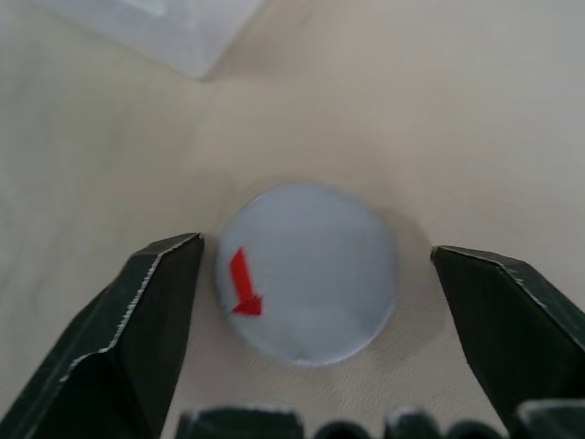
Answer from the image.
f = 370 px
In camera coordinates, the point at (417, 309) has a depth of 10 centimetres.
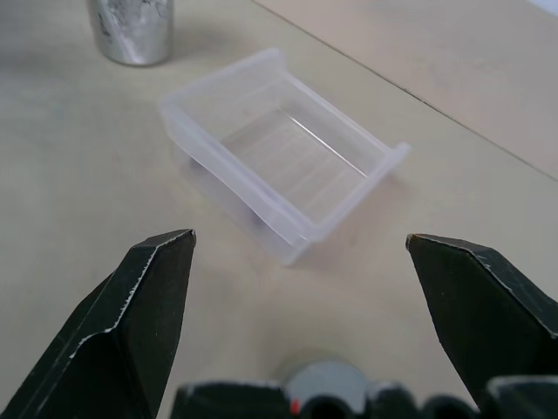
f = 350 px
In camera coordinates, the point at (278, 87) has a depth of 27 centimetres.
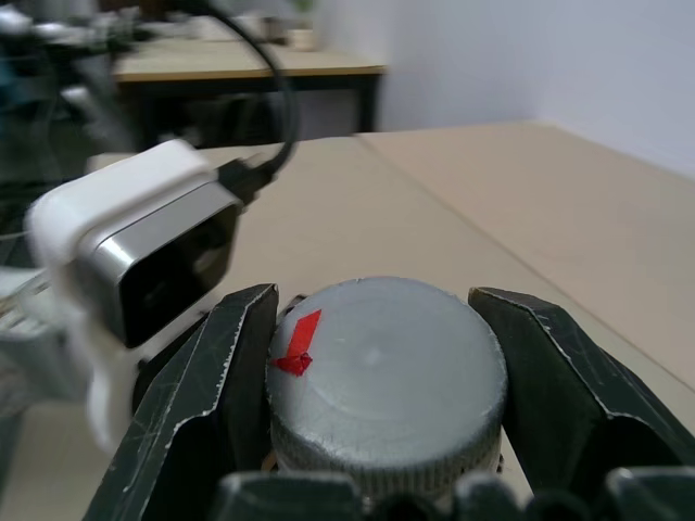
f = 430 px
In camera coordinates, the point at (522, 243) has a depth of 42 centimetres.
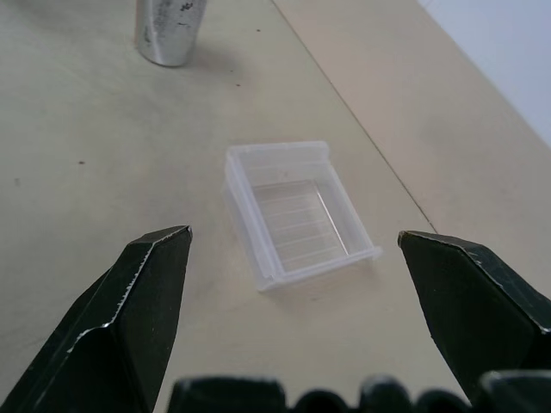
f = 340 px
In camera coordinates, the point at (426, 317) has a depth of 9 centimetres.
